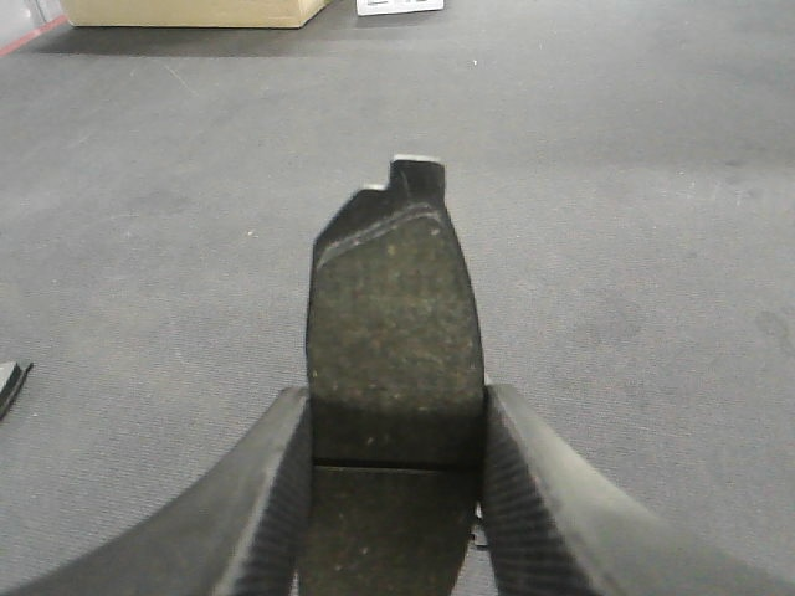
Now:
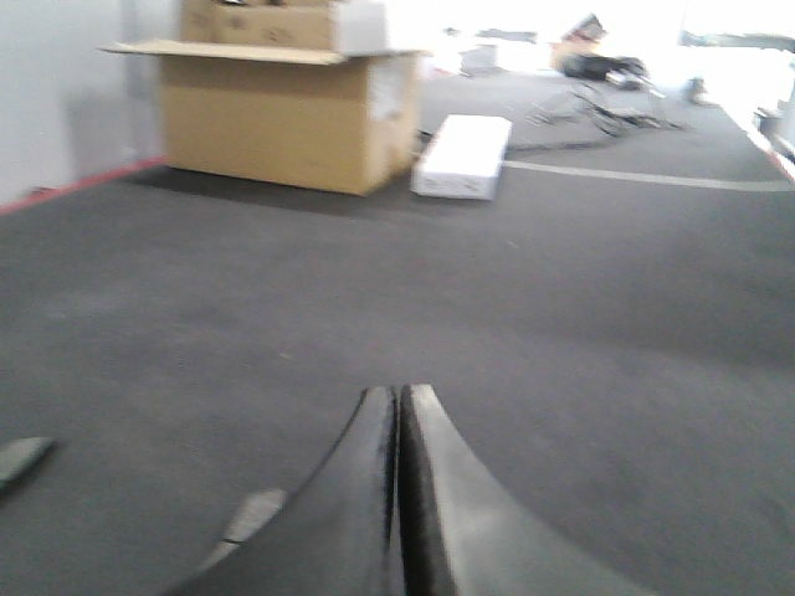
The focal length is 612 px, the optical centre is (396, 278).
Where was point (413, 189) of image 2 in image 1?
[353, 9]
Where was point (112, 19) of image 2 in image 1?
out of view
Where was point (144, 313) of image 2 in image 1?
[85, 207]
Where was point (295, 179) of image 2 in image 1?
[220, 17]
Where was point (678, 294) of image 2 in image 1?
[660, 96]
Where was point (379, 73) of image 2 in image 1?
out of view
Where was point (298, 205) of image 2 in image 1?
[231, 49]
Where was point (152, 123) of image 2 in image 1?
out of view
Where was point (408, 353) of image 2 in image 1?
hidden
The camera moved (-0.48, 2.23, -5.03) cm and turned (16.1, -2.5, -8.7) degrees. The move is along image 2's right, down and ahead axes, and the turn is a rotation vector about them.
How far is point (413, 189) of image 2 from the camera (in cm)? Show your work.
Match in image 1: (353, 9)
Lens distortion: small
Corrected for the turn = (353, 9) rotated by (-16.1, 2.5, 8.7) degrees = (408, 195)
Disparity in y = 195 - 189 = 6 px, too small to triangulate
Depth ≈ 116.0 cm
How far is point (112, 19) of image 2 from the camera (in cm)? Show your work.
Match in image 1: out of view, so can't triangulate
Depth ≈ 122.5 cm
